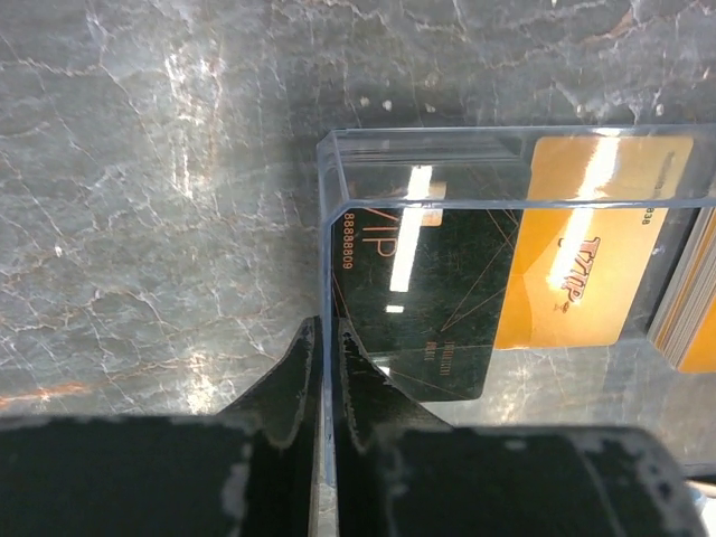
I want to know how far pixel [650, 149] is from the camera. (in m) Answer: 0.162 m.
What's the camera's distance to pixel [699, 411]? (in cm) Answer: 24.2 cm.
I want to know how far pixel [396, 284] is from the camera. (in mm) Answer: 153 mm.
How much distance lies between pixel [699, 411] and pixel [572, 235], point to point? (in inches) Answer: 5.7 in.
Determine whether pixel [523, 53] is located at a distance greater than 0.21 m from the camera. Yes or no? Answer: No.
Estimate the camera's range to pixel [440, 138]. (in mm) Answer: 156 mm.
